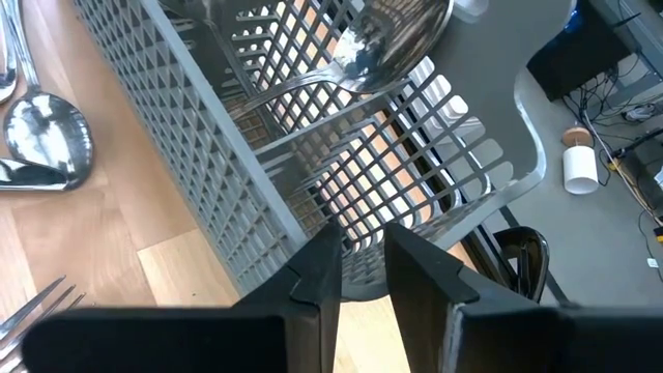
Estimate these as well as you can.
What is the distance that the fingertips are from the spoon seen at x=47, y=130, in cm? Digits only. 20.9
